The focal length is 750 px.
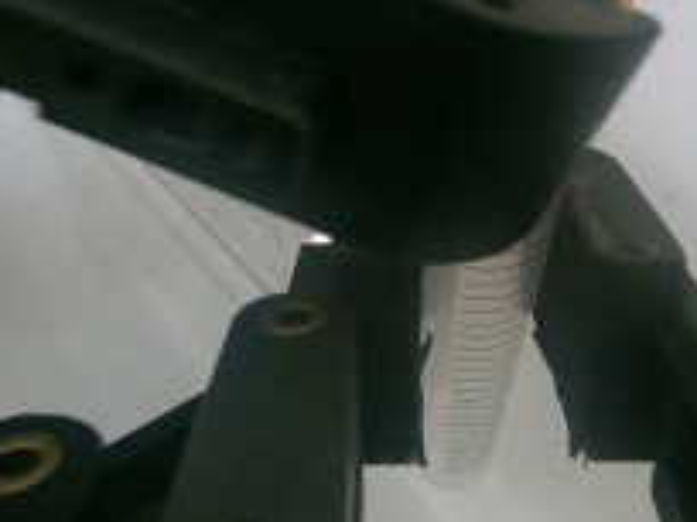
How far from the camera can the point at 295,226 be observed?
236 mm

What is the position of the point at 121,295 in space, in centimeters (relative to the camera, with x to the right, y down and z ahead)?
(-6.6, 1.0, 22.9)

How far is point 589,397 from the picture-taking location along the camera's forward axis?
3.12 inches

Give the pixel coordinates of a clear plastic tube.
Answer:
[483, 349]

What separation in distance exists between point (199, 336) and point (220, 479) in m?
0.165

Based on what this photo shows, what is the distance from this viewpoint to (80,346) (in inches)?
8.66

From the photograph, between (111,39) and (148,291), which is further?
(148,291)

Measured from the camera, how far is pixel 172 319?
222mm

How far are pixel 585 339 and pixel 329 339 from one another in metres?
0.028

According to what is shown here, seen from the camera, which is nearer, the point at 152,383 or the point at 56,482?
the point at 56,482

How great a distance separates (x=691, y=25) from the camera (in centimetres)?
27.3

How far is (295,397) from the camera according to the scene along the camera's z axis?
0.209 ft

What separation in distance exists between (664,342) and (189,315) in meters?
0.166

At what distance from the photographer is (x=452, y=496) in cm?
18.1

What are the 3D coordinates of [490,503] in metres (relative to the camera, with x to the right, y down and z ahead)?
(0.034, 0.058, 0.179)

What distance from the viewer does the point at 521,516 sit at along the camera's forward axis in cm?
17.6

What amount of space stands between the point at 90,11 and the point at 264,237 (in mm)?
194

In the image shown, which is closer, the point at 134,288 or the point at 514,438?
the point at 514,438
